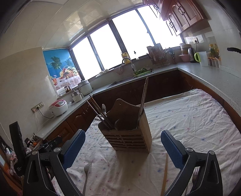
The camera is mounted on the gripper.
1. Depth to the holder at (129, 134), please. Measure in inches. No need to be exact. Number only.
10
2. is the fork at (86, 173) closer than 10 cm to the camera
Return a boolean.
false
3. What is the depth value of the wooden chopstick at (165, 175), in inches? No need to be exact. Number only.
7
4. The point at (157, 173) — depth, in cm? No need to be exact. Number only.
19
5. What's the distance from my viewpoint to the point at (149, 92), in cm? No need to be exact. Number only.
129
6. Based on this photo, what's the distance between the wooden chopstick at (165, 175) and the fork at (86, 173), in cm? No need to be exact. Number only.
28
